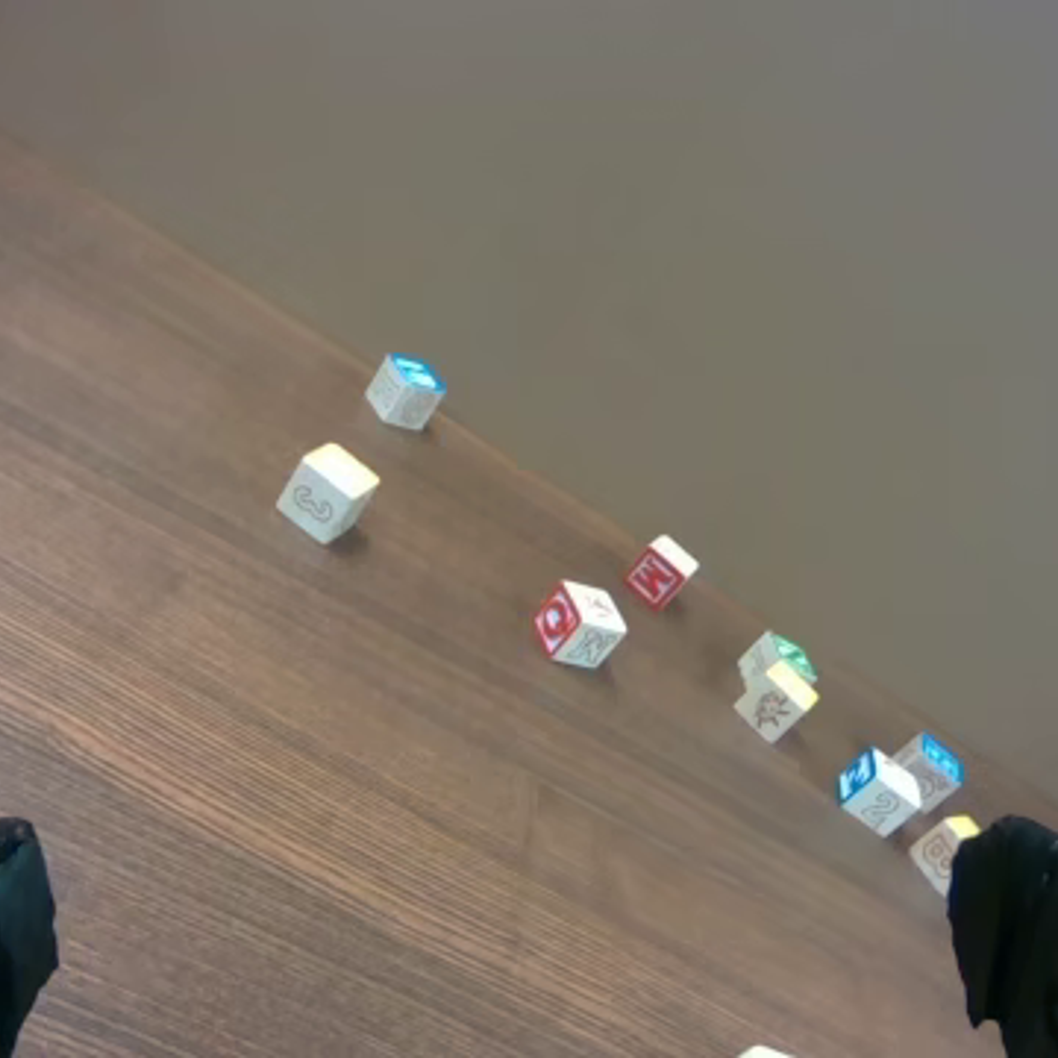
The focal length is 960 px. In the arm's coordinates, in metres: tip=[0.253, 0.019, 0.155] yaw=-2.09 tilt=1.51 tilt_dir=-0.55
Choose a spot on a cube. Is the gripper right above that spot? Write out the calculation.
Cube: at (330, 486)
Spot straight below the gripper: below the image
Offset right in the image ~ -0.008 m
Offset up in the image ~ 0.309 m
Image right, in the arm's axes = (cos(yaw), sin(yaw)) = (cos(-2.09), sin(-2.09)) = (-0.496, -0.868)
Image up, in the arm's axes = (-sin(yaw), cos(yaw)) = (0.868, -0.496)
Move = offset right * image right + offset up * image up = -0.008 * (-0.496, -0.868) + 0.309 * (0.868, -0.496) = (0.272, -0.146) m
Goal = tip + move = (0.253, 0.019) + (0.272, -0.146) = (0.525, -0.127) m
Distance to move = sqrt(0.272**2 + (-0.146)**2) = 0.309 m
Lined up (within 0.02 m)? 0.309 >= 0.02, so no
